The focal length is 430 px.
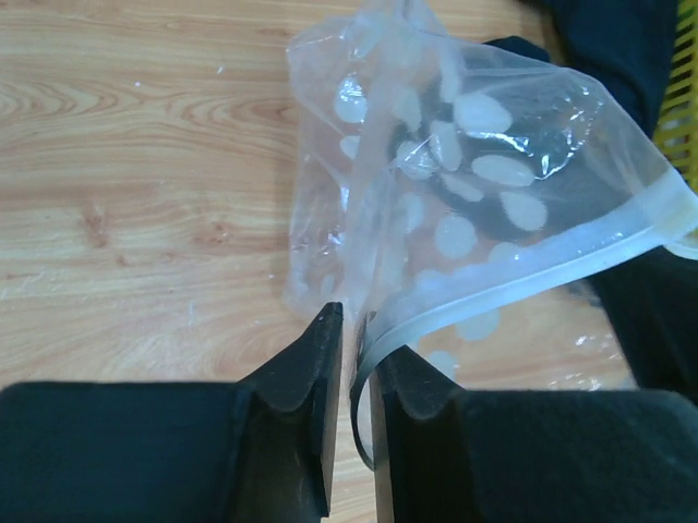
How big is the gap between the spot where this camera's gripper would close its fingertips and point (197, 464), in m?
0.116

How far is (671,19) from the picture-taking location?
391 mm

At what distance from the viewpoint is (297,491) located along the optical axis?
0.225ft

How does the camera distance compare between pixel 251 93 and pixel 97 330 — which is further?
pixel 251 93

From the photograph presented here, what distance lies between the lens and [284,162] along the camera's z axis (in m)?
0.363

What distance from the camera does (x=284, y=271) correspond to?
0.365m

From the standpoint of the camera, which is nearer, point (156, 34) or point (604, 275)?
point (604, 275)

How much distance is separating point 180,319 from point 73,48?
0.223 metres

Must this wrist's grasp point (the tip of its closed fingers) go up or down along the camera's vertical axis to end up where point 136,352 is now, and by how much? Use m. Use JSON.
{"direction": "down", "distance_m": 0.051}

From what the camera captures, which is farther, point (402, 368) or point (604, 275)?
point (604, 275)

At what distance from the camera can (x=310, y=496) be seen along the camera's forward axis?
0.086m

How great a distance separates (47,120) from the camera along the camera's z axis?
317 mm

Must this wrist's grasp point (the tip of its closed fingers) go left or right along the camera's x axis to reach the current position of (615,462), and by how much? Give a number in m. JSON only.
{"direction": "right", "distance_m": 0.020}

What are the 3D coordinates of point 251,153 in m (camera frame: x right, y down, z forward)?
(-0.087, -0.094, 0.356)

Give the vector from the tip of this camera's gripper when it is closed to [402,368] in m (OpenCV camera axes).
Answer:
(0.011, 0.004, -0.057)

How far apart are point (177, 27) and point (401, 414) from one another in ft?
1.242

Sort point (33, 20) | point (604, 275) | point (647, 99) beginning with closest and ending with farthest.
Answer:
point (604, 275), point (33, 20), point (647, 99)

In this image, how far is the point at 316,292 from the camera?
370 millimetres

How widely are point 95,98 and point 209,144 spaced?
0.090 meters

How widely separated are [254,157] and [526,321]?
0.303 m

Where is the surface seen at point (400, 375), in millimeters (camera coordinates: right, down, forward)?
(9, 23, 89)

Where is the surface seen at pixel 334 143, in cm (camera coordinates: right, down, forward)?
(-1.8, -10.5, 36.5)

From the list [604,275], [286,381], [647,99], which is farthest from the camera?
[647,99]

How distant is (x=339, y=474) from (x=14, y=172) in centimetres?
35.7

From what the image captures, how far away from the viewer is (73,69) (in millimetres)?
321

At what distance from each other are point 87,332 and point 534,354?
404 millimetres

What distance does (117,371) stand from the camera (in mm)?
332
